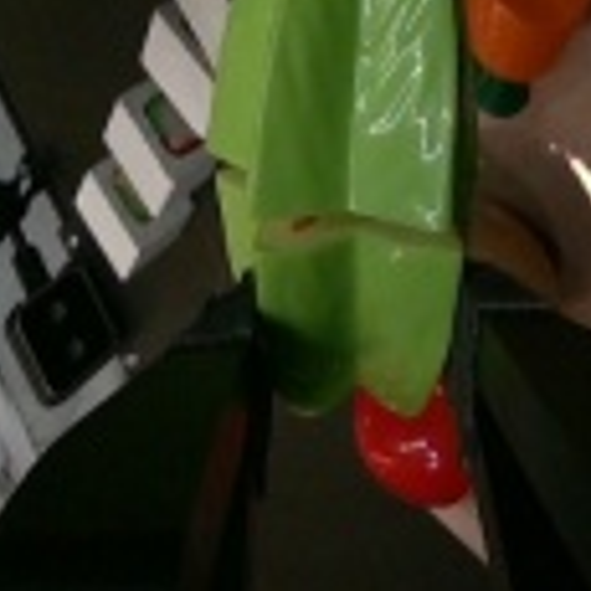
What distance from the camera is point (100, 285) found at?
424 mm

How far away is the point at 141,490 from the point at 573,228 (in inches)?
8.06

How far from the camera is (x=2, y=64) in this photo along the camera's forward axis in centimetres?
42.2

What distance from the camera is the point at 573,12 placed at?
208mm

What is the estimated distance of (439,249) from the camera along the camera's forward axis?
113 millimetres

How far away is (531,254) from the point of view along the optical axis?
0.252 m

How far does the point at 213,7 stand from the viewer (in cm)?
25.9

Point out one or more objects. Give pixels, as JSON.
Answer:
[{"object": "green starfruit", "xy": [362, 64]}]

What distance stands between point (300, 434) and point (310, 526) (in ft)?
0.136

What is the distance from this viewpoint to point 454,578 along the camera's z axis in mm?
356

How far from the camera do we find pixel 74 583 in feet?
0.242

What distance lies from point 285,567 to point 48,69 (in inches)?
8.84

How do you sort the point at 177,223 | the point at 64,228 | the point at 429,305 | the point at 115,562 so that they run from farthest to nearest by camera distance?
the point at 64,228 > the point at 177,223 > the point at 429,305 > the point at 115,562

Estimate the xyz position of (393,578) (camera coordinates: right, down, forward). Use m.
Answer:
(0.045, 0.097, 0.379)

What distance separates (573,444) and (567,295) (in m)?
0.192

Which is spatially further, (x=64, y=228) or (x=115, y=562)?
(x=64, y=228)

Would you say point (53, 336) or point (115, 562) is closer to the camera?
point (115, 562)

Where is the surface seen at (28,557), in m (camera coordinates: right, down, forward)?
(-0.024, 0.018, 0.076)
